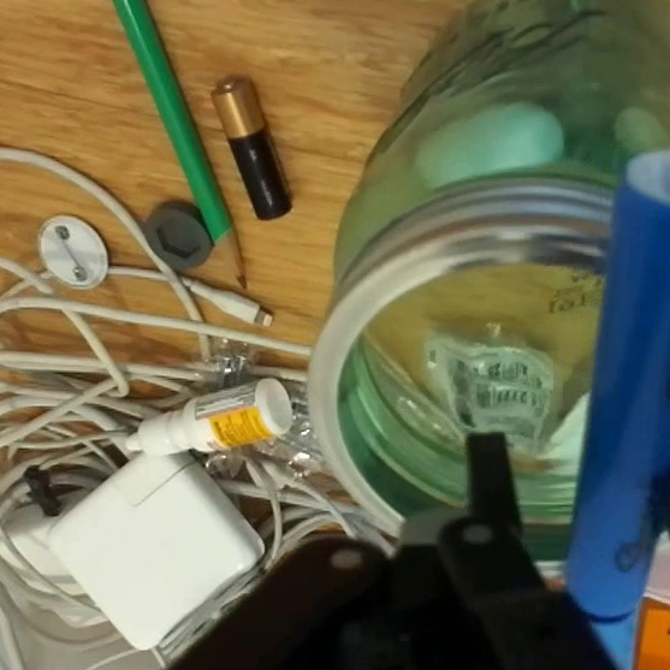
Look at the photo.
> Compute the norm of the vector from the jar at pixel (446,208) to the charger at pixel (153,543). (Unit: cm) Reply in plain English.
approx 29.2 centimeters
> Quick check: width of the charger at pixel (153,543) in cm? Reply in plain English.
I'd say 7.7 centimeters.
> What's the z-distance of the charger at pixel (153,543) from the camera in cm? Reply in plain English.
The charger at pixel (153,543) sits about 39.8 centimeters away.
